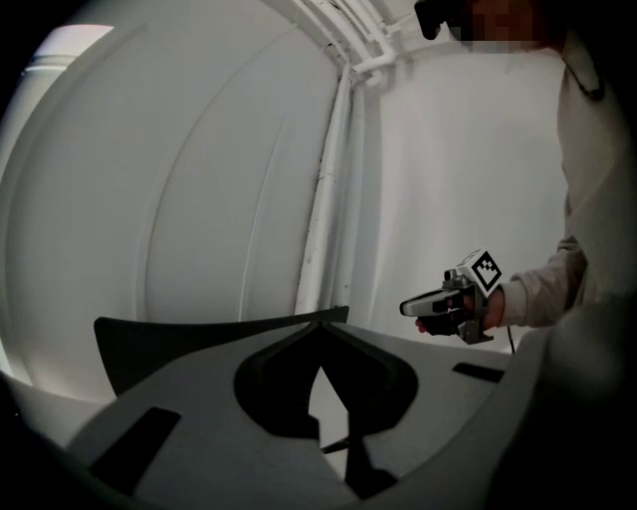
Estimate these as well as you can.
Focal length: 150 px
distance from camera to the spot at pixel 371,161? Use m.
About 1.006 m
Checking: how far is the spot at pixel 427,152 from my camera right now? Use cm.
About 81.1 cm
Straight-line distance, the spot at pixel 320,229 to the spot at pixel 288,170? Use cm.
About 27.2 cm
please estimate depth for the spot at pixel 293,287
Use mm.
About 611 mm
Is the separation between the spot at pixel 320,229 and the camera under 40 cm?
No
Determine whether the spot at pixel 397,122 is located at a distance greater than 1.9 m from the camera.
No
